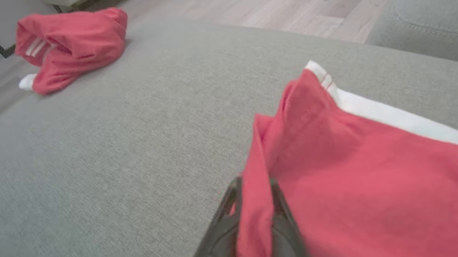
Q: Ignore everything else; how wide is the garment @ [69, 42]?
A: roughly 3.6 inches
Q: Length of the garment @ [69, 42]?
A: It comes to about 6.3 inches.
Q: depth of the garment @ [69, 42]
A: About 13.2 inches from the camera.
